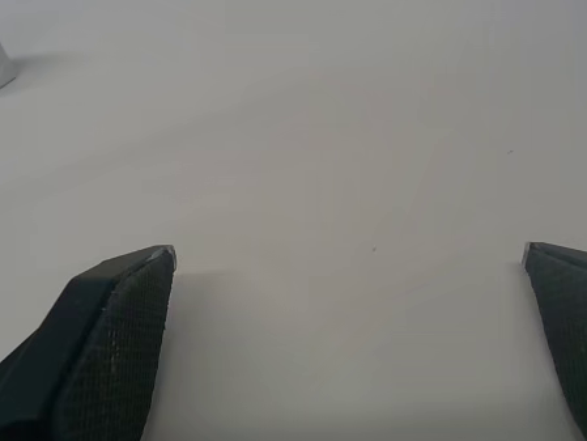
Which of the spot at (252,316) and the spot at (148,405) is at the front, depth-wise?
the spot at (148,405)
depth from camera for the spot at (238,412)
About 9.7 cm.
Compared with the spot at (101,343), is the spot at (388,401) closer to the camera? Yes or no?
No.
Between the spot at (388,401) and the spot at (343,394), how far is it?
~0.9 cm
